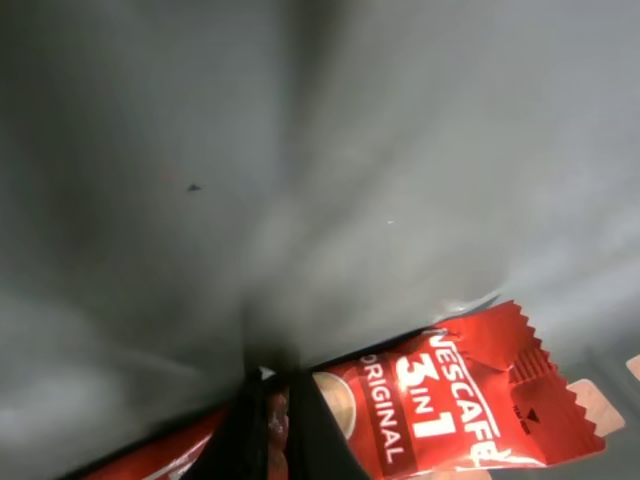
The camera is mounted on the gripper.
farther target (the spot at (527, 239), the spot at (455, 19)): The spot at (527, 239)
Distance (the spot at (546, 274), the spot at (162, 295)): 81 mm
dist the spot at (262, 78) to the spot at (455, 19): 25 mm
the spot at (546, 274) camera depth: 99 mm
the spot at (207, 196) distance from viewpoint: 58 mm
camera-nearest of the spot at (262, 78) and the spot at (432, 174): The spot at (262, 78)
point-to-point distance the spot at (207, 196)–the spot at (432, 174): 35 mm
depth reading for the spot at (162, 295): 66 mm
